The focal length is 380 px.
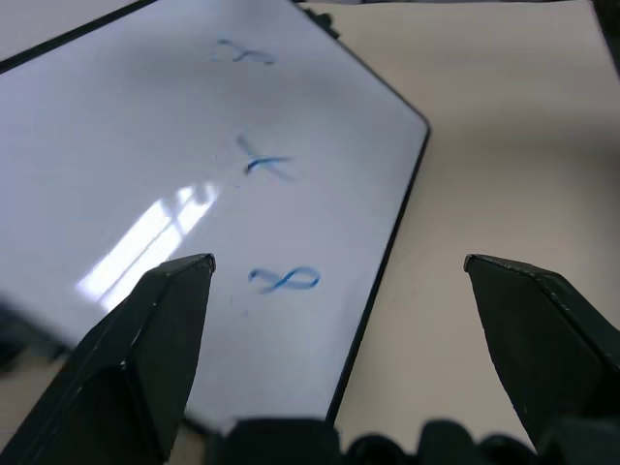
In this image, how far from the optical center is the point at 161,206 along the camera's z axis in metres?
0.171

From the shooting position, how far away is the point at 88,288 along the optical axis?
141mm

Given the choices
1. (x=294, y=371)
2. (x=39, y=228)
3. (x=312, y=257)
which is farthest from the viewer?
(x=312, y=257)

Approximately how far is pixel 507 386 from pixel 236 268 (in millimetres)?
123

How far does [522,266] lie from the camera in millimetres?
83

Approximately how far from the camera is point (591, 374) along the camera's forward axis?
6.1 centimetres

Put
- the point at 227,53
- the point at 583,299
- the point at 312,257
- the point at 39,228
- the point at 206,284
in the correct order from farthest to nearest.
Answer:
the point at 227,53
the point at 312,257
the point at 39,228
the point at 206,284
the point at 583,299

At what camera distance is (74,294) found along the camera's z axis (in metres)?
0.138

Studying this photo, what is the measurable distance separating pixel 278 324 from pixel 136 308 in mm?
113

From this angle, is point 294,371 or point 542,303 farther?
point 294,371

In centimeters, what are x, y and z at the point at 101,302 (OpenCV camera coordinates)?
(-7.9, 2.6, 14.2)

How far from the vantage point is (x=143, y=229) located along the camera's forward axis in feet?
0.532

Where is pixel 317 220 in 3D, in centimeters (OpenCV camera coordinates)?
(0.3, -0.8, 21.5)

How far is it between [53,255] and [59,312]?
0.072 ft

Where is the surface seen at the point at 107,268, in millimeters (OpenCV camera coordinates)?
(-80, 13, 148)

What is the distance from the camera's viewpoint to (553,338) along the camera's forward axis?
69 millimetres

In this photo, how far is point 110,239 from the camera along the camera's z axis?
0.502ft

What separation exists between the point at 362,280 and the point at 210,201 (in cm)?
9.2

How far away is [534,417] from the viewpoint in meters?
0.074

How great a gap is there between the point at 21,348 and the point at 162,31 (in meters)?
0.181

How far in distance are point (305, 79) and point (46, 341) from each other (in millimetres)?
221

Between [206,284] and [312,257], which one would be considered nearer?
[206,284]

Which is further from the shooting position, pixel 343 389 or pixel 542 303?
pixel 343 389
